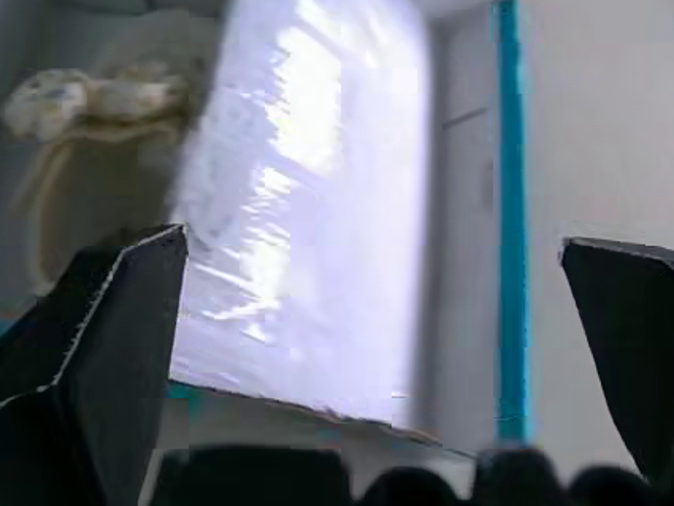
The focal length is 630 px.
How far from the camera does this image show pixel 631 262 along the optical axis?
8.0cm

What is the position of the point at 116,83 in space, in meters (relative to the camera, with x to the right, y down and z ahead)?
(-0.076, -0.058, 0.212)

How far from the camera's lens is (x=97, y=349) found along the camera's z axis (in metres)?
0.063

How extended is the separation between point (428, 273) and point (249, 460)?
0.184 m

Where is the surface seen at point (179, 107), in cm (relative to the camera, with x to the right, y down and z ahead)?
(-5.5, -5.2, 21.8)

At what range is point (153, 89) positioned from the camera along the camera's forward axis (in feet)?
0.698

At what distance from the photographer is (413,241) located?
234mm

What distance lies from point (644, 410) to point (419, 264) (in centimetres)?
15.6

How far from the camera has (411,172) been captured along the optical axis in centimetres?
24.4

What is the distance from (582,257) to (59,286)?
72mm

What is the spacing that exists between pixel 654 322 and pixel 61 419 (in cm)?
6.6

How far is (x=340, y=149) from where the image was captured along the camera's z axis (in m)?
0.219

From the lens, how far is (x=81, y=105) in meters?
0.206

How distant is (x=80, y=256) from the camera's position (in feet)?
0.247

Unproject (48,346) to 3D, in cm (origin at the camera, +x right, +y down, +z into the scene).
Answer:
(-2.8, 0.9, 6.1)

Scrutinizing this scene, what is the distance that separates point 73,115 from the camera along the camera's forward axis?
0.674ft
